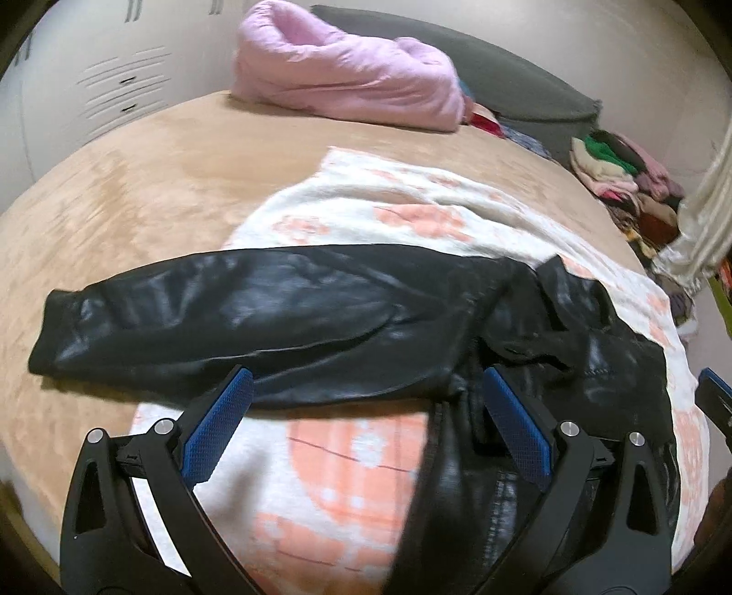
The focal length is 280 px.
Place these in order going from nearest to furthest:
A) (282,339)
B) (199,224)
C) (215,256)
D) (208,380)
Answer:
(208,380)
(282,339)
(215,256)
(199,224)

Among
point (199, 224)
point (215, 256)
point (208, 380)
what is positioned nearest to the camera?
point (208, 380)

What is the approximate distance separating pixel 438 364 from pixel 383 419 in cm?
5.9

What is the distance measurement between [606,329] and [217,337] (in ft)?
1.568

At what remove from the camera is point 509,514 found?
13.9 centimetres

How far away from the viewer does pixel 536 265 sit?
1.252 feet

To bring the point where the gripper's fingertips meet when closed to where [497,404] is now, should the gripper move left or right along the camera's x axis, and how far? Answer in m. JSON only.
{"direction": "right", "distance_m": 0.050}

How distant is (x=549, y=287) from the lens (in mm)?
331

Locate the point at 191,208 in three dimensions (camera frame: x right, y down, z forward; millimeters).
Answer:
(-242, -116, 325)

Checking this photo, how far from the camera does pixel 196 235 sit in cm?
29.1

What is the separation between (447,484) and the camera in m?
0.151

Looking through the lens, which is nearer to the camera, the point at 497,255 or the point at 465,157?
the point at 497,255

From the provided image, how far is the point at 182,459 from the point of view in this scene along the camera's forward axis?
0.054 metres

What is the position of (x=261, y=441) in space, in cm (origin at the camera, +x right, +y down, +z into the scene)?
(-7.1, 10.1, 16.2)

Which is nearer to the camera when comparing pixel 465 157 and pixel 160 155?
pixel 160 155

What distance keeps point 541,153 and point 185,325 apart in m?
1.960

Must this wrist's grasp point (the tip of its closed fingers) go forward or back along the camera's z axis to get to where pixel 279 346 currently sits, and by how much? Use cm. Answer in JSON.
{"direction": "forward", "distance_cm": 6.4}

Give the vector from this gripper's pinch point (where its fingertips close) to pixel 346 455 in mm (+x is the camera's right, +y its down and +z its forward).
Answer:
(-13, 78, 40)

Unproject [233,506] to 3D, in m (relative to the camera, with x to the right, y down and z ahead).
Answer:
(-0.084, 0.136, 0.125)

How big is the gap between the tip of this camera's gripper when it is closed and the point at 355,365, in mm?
74

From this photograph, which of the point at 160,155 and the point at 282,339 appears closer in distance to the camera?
the point at 282,339

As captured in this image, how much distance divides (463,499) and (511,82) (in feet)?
6.958

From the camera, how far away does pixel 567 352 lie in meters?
0.230

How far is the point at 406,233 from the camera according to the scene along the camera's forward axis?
36.3 cm

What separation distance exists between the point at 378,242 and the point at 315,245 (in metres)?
0.076

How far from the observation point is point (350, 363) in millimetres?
201

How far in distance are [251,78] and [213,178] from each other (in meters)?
0.608
